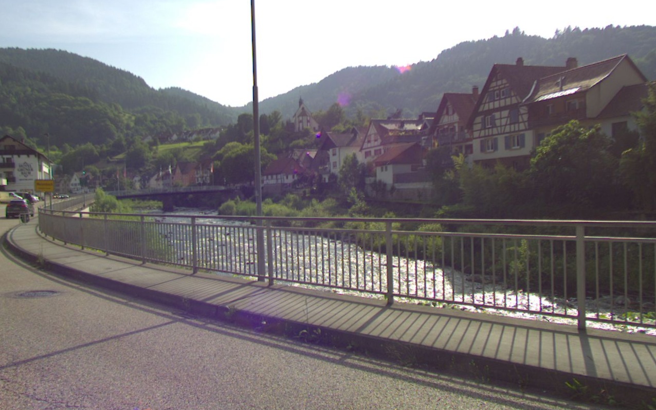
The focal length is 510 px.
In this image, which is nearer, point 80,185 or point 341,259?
point 341,259

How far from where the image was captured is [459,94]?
71387 mm

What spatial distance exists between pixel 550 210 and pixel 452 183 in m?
13.6

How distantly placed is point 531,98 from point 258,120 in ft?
160

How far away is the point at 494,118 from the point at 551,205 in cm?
1707

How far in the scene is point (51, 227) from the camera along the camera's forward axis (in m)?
19.5

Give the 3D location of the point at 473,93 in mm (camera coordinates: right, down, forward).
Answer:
(19090, -14378, 71234)

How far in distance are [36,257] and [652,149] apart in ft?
120

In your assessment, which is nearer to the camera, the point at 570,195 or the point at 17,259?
the point at 17,259

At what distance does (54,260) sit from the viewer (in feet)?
44.0

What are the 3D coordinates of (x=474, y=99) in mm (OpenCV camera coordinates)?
(19150, -13693, 71164)

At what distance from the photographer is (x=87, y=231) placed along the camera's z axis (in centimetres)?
1500

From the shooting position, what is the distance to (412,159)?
76.2m

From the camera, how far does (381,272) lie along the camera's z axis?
25.0ft

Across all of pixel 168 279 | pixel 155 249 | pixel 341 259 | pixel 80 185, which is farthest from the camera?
pixel 80 185

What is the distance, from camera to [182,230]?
10.8 m

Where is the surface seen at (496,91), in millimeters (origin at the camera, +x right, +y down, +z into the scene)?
(17829, -11830, 57741)

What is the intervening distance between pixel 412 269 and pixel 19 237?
21.4 meters

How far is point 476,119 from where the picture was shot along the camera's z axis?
61.0 meters

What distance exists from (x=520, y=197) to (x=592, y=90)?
10.9 metres

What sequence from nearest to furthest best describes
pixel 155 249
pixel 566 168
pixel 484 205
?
1. pixel 155 249
2. pixel 566 168
3. pixel 484 205

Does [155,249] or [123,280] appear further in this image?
[155,249]

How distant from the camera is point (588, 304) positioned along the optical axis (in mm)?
6162
